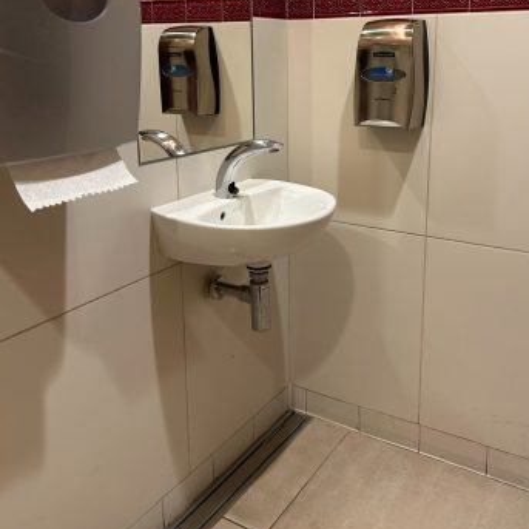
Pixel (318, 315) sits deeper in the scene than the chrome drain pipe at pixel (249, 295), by 0.3 metres.
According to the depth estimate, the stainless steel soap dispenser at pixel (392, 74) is 1.9 metres from the camera.
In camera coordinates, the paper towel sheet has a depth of 1.4 metres.
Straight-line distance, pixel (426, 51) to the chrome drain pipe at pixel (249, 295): 0.7 metres.
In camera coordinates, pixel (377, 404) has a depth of 2.2 metres.
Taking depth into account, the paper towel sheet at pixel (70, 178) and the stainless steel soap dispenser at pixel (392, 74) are 0.8 metres apart.
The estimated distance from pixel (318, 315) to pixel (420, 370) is 0.3 metres.
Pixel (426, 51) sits 1.9 metres from the camera.
